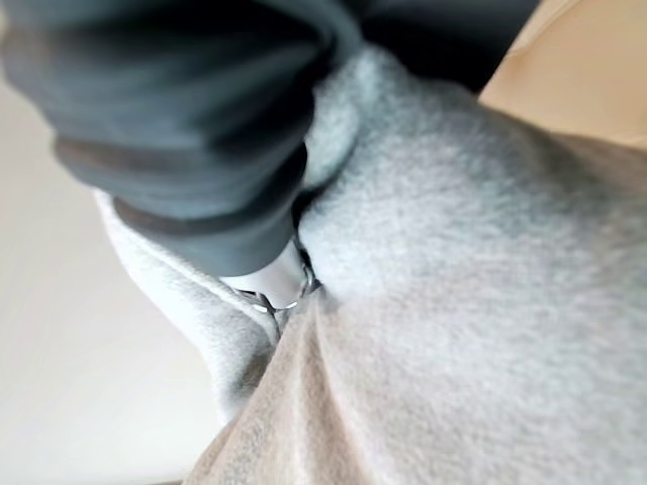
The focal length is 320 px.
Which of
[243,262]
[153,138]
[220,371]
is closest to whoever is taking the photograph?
[153,138]

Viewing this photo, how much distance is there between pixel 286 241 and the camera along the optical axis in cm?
8.2

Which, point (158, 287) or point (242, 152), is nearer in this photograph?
point (242, 152)

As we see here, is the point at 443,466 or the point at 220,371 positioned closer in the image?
the point at 443,466

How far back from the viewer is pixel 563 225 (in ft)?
0.185

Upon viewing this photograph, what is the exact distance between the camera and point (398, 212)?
67 millimetres

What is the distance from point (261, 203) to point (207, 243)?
1.5 cm

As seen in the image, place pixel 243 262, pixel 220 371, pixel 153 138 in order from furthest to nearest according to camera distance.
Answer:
pixel 220 371 > pixel 243 262 > pixel 153 138

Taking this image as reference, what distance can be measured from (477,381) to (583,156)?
0.048 metres

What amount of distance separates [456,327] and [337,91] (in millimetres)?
52

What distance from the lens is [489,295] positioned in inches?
2.40

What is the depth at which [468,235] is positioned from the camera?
0.205 ft

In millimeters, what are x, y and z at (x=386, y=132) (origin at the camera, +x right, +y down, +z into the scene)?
(16, -26, 65)

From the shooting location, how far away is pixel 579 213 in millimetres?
56

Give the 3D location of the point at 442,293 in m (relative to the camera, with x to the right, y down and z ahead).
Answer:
(0.027, 0.007, 0.066)

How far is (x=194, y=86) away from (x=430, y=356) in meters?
0.065

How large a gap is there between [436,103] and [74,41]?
5.8cm

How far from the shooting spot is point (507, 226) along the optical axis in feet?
0.197

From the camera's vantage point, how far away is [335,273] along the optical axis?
0.082m

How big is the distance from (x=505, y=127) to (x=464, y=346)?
4.3cm

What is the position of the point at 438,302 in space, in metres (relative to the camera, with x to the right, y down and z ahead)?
(0.026, 0.009, 0.066)

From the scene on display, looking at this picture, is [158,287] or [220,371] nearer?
[158,287]

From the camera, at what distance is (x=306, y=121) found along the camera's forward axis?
0.060 m
